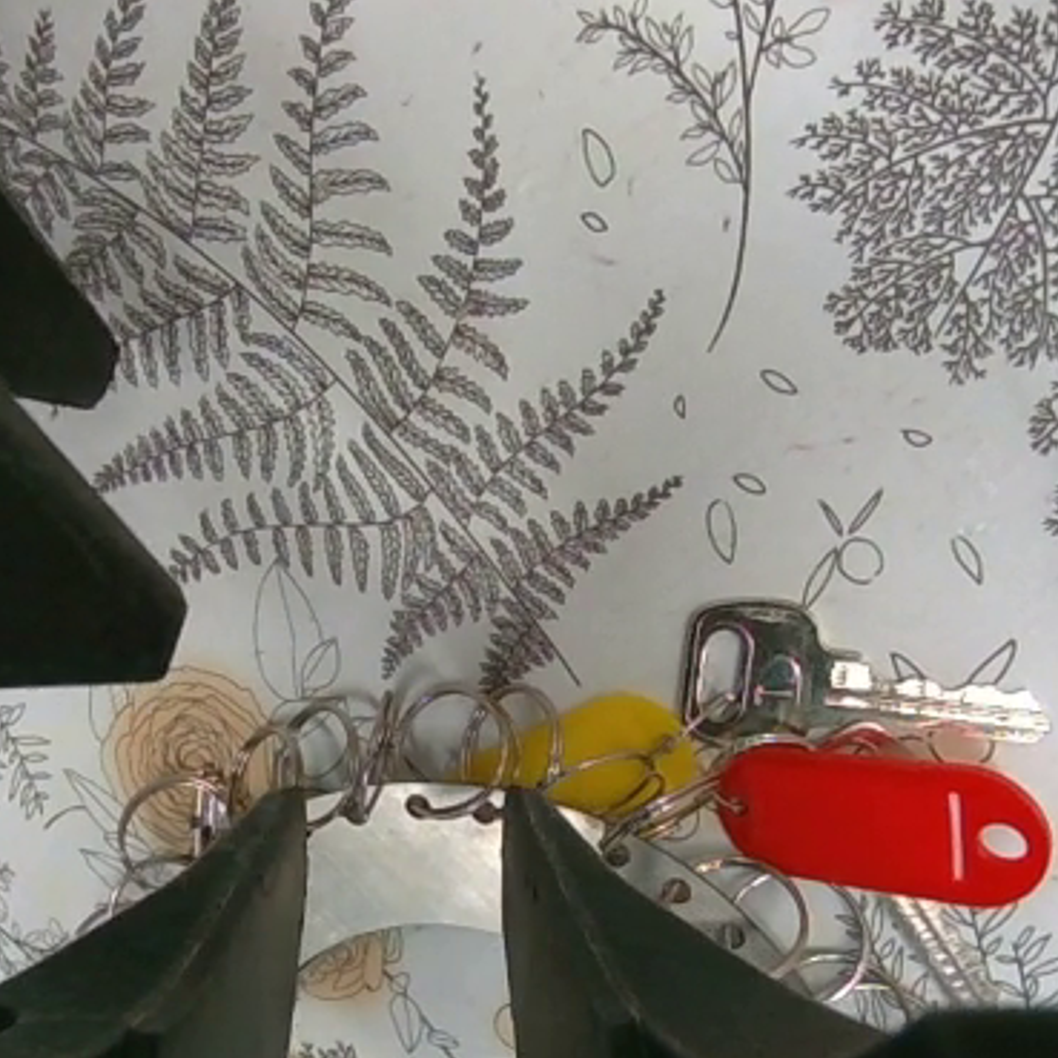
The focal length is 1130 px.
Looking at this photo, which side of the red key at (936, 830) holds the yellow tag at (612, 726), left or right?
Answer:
left
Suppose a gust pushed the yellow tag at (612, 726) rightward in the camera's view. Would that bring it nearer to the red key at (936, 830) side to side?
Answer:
yes
